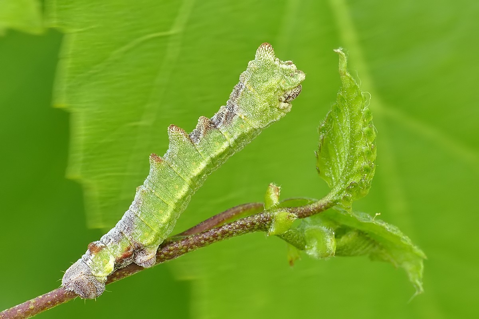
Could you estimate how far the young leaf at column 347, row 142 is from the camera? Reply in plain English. Close to 0.048 m.
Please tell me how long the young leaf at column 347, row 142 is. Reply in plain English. 0.010 m, roughly.
